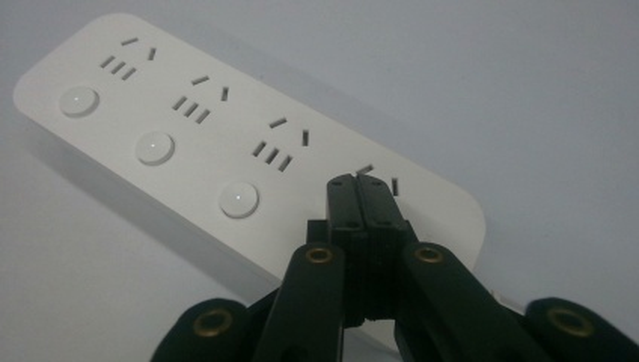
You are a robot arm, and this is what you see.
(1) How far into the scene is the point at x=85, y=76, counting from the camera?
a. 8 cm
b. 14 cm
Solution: b
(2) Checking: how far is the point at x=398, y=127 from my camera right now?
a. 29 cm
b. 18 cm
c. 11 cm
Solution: b
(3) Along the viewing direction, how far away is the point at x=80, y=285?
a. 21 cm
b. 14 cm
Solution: b
